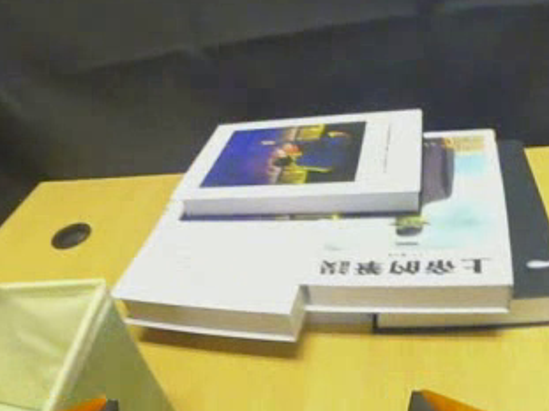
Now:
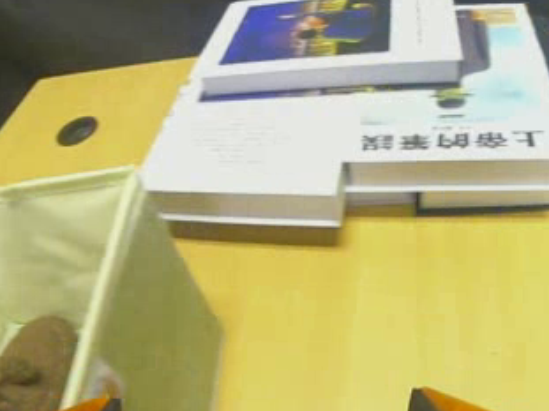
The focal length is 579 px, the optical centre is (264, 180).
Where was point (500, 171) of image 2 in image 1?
[448, 296]
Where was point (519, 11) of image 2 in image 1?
[487, 137]
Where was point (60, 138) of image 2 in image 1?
[55, 241]
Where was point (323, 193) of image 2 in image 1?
[281, 312]
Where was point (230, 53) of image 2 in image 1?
[211, 177]
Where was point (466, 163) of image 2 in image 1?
[416, 288]
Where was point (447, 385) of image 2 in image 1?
out of view
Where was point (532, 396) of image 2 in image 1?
out of view
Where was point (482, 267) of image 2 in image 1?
[428, 380]
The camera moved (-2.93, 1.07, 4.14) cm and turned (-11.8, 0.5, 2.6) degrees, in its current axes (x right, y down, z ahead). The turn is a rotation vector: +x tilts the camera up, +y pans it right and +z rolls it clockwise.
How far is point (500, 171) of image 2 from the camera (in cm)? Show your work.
Same point in image 1: (448, 296)
Lens distortion: too large to triangulate
Depth ~ 39.0 cm
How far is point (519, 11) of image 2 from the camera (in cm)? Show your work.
Same point in image 1: (487, 137)
Lens distortion: too large to triangulate
Depth ~ 53.1 cm
